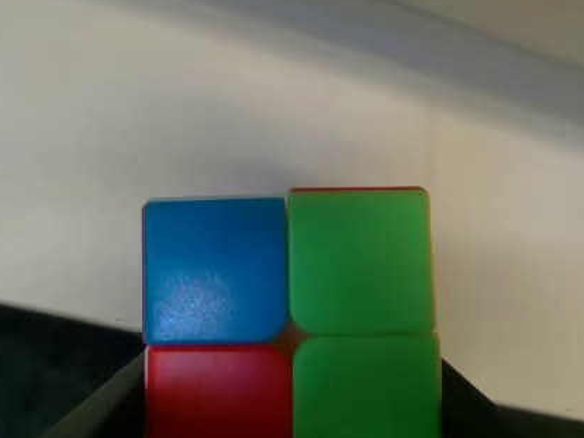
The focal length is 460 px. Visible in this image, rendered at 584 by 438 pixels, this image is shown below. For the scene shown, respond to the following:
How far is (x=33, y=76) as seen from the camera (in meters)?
0.20

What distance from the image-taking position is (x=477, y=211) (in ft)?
0.76

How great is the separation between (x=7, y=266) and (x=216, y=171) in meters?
0.09

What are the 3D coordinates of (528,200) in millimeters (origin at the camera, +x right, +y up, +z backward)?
(125, 10, -243)

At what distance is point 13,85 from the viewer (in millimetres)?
193

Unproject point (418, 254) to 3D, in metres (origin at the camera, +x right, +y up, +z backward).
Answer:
(0.022, -0.006, -0.079)

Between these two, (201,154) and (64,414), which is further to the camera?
(64,414)

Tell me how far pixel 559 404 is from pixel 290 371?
0.19 metres

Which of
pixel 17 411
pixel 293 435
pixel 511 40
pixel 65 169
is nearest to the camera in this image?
pixel 293 435

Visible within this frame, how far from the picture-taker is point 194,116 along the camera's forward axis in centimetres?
20.9

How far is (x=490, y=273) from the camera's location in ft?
0.73

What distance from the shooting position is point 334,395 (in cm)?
7.8

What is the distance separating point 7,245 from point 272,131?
0.12m

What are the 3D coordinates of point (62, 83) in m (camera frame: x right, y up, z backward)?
(-0.099, 0.058, -0.199)

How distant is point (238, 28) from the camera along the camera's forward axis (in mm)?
231

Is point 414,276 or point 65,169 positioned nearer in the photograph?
point 414,276

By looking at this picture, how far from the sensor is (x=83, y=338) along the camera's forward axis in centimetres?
24.4

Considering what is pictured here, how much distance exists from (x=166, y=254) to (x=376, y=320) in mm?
37

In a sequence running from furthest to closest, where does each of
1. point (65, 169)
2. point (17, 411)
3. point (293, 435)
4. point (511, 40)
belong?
1. point (511, 40)
2. point (17, 411)
3. point (65, 169)
4. point (293, 435)

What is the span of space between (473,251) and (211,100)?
0.474ft

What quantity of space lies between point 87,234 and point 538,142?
0.777 feet

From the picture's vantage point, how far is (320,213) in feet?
0.26

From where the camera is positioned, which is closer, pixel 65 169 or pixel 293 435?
pixel 293 435
